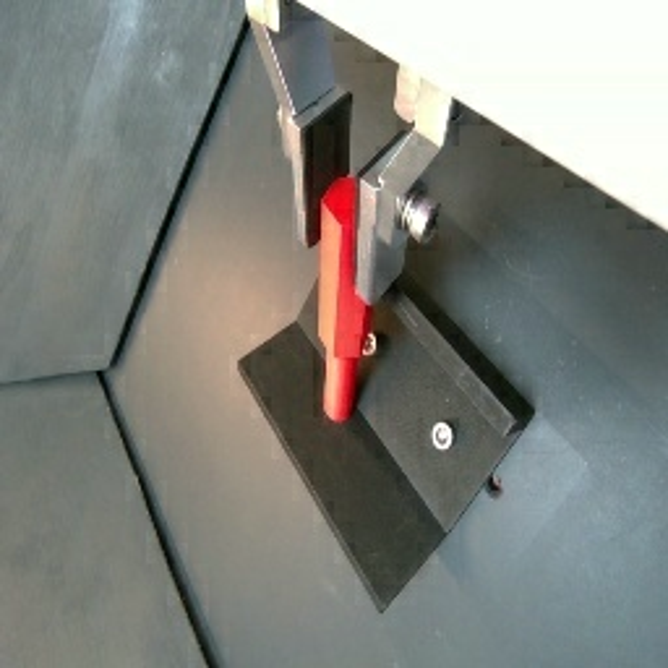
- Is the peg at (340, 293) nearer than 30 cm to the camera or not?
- yep
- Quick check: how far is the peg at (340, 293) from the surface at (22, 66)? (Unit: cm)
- 28.9 cm
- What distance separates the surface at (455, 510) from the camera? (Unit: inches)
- 7.2 in
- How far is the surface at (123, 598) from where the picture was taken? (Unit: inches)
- 11.2 in
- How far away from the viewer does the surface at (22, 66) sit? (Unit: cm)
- 28.7 cm
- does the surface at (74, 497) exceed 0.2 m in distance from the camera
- yep
